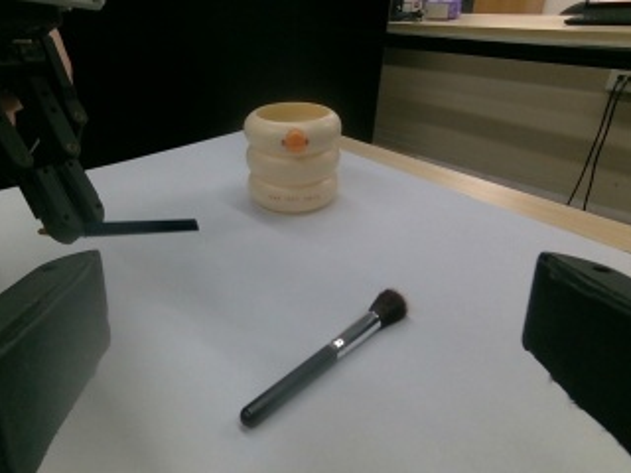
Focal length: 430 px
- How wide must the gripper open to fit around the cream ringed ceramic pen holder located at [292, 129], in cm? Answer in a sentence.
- That'd be about 9.5 cm.
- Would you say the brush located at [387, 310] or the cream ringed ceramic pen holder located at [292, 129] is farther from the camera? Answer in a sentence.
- It would be the cream ringed ceramic pen holder.
